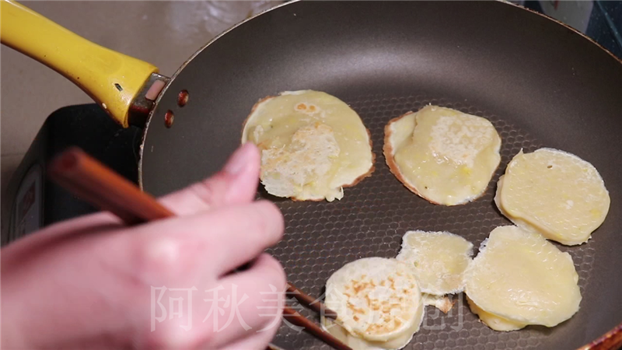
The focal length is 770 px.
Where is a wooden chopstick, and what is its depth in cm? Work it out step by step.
Location: (310, 302)
Edge pixels: (287, 287), (336, 319)
Apparent size = sqrt((336 - 287)^2 + (319 - 287)^2) = 59 px
Actual size ≈ 2.8 cm
Distance from the camera = focal length * actual size / apparent size = 770 * 2.8 / 59 = 36.5 cm
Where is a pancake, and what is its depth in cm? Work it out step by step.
Location: (309, 145)
Edge pixels: (248, 117), (371, 173)
Apparent size = sqrt((371 - 248)^2 + (173 - 117)^2) = 135 px
Actual size ≈ 8.5 cm
Distance from the camera = focal length * actual size / apparent size = 770 * 8.5 / 135 = 48.5 cm
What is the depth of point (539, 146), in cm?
48.8
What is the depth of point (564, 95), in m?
0.502
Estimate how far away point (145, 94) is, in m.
0.437
